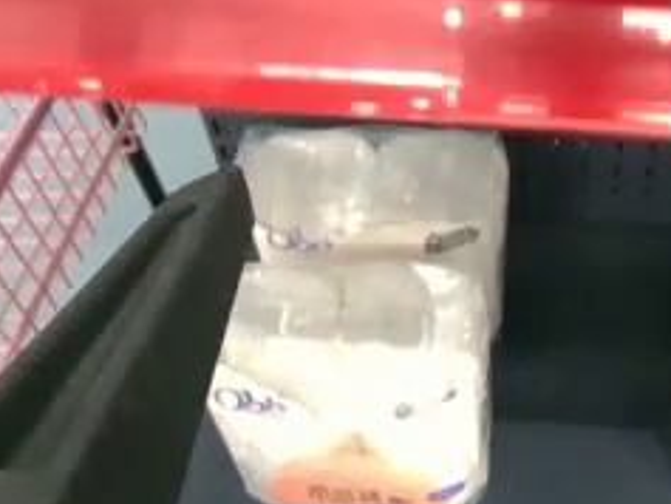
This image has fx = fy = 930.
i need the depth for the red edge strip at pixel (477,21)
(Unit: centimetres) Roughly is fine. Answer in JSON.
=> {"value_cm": 25}
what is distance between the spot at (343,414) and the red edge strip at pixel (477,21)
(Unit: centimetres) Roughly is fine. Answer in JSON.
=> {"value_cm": 31}
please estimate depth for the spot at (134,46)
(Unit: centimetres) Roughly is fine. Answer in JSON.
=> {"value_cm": 27}
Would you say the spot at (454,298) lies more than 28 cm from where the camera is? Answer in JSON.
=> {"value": true}
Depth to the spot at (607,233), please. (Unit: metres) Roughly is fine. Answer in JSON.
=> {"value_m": 0.71}
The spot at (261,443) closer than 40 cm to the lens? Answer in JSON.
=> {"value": false}
